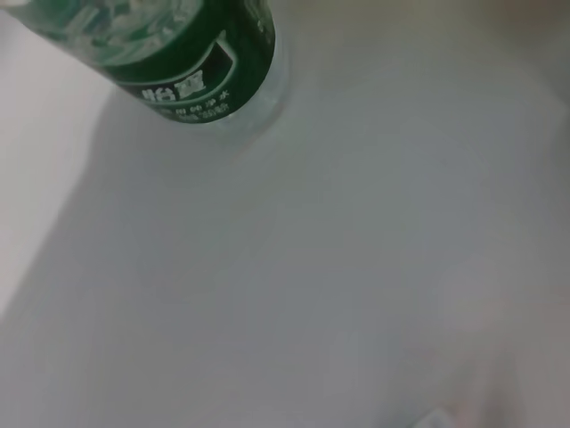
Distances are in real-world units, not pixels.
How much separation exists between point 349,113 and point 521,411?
0.412 feet

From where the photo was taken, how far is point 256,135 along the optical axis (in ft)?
0.746

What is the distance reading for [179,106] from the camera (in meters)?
0.185

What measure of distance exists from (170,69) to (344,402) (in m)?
0.133

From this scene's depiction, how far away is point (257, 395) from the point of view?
0.211m

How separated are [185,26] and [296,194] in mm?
88

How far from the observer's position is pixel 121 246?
0.236 m

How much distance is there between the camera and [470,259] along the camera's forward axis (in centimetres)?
19.8

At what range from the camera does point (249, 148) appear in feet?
0.746

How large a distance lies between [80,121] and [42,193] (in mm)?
38

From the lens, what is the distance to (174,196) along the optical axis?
233 millimetres

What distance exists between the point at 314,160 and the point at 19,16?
11.7 centimetres

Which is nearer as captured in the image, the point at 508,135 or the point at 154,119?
the point at 508,135

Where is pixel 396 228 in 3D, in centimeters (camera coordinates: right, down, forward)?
(4.1, 0.5, 20.7)

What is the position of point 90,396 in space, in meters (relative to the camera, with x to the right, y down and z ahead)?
(-0.084, 0.076, 0.229)

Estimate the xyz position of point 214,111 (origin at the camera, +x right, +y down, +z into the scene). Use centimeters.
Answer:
(-2.7, -3.7, 19.3)

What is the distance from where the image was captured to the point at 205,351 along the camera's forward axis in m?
0.219

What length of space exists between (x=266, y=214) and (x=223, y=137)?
1.55 inches

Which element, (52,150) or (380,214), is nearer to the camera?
(380,214)

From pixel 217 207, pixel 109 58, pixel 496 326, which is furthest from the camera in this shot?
pixel 217 207

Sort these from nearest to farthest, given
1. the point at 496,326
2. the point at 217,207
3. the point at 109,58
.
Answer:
the point at 109,58
the point at 496,326
the point at 217,207

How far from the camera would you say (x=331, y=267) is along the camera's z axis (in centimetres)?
21.1

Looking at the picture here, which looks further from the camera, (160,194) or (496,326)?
(160,194)
